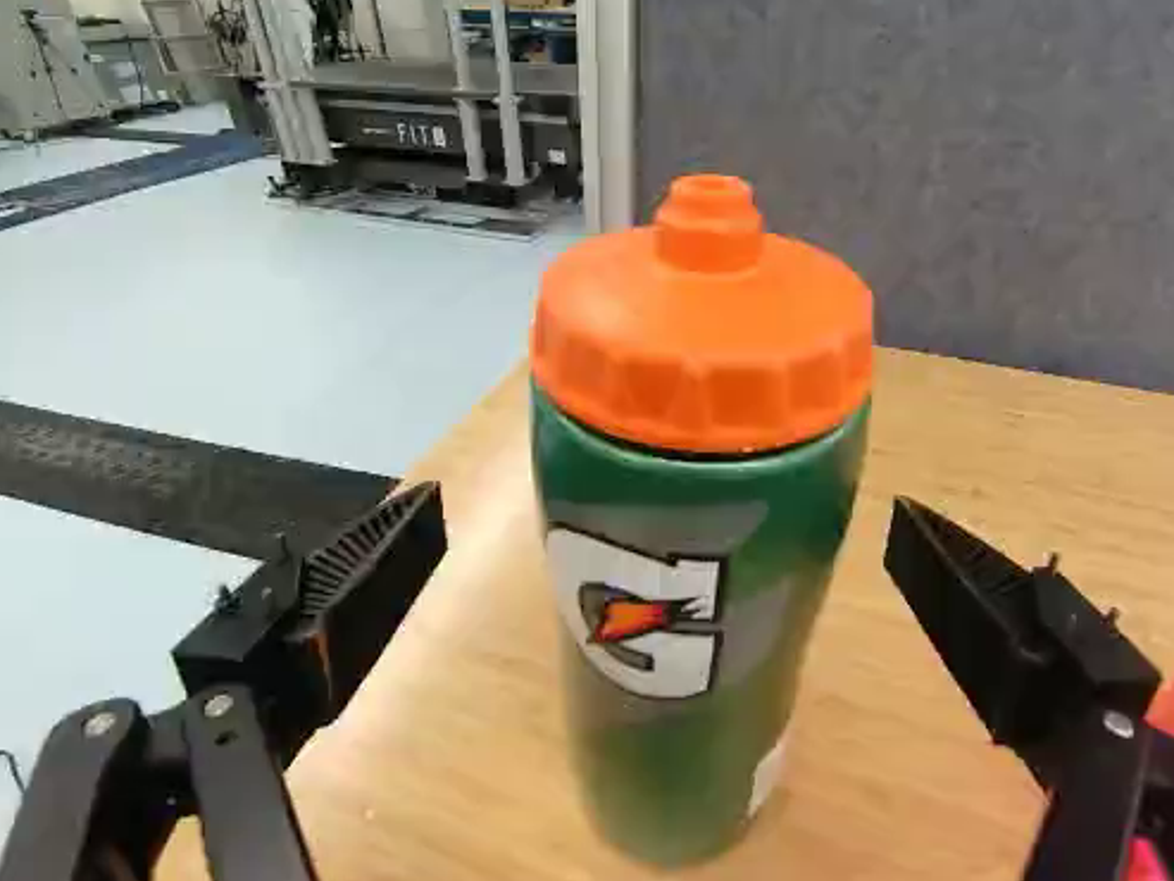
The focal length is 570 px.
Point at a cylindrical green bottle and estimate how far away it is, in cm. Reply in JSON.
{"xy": [698, 336], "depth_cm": 11.7}
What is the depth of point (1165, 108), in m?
0.38
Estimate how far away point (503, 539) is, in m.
0.32
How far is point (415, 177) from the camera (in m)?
2.65
